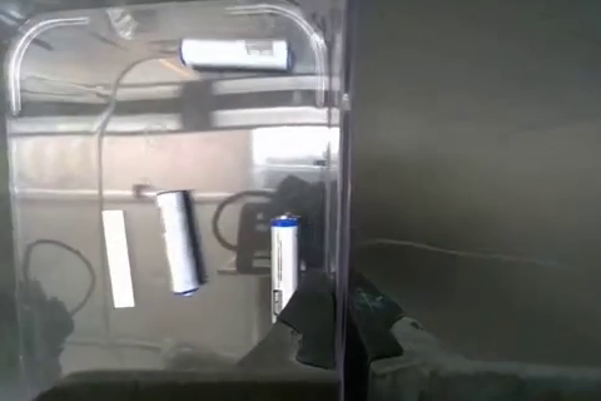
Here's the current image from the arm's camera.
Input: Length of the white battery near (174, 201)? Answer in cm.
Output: About 4.2 cm.
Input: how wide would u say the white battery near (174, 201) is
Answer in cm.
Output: About 1.3 cm.
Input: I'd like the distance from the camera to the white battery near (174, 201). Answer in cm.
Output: About 16.2 cm.
